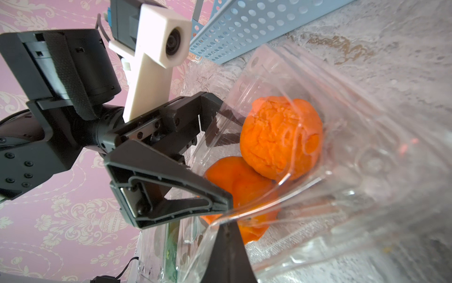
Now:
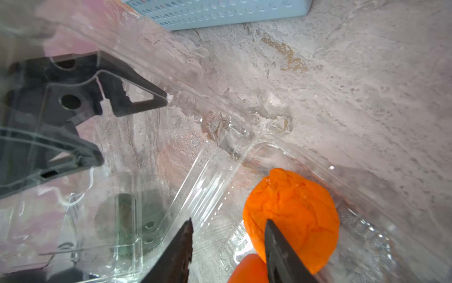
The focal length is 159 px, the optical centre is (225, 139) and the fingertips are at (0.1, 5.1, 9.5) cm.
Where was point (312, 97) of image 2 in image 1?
[387, 85]
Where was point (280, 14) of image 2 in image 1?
[327, 8]
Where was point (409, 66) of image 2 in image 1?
out of view
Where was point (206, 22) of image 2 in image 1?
[250, 44]
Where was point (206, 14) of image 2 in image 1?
[249, 37]
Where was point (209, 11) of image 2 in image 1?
[251, 32]
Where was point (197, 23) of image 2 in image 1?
[242, 48]
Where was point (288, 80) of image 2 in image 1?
[348, 73]
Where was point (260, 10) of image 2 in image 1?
[303, 12]
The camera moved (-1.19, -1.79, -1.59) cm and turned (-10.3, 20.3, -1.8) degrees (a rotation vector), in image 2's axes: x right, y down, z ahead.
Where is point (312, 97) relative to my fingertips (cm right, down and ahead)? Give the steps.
In image 1: (387, 85)
Lens distortion: small
Corrected for the turn = (387, 85) rotated by (10.3, -20.3, 1.8) degrees = (308, 72)
Shift in y = 72 - 97 = -25 px
Pixels from centre = 72 - 139 = -67 px
Depth = (focal length × move down - pixels from centre × move ahead) / shift = (159 × (-1.79) - (-67) × (-1.59)) / (-25) = (-284.61 - 106.53) / (-25) = -391.14 / (-25) = 15.6 cm
Right of the camera ≈ 8.5 cm
Down from the camera ≈ -3.8 cm
From the fingertips = (right, down, depth) - fingertips = (8.5, -3.8, 15.6) - (0.1, 5.1, 9.5) = (8.4, -8.9, 6.1) cm
Would closing now pinch that exact spot? no
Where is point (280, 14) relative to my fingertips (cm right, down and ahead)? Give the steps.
In image 1: (327, 8)
Lens distortion: small
Corrected for the turn = (327, 8) rotated by (10.3, -20.3, 1.8) degrees = (274, -18)
Shift in y = -18 - 14 = -32 px
Pixels from centre = -18 - 139 = -157 px
Depth = (focal length × move down - pixels from centre × move ahead) / shift = (159 × (-1.79) - (-157) × (-1.59)) / (-32) = (-284.61 - 249.63) / (-32) = -534.24 / (-32) = 16.7 cm
Right of the camera ≈ 5.8 cm
Down from the camera ≈ -12.2 cm
From the fingertips = (right, down, depth) - fingertips = (5.8, -12.2, 16.7) - (0.1, 5.1, 9.5) = (5.7, -17.3, 7.2) cm
Would closing now pinch that exact spot? no
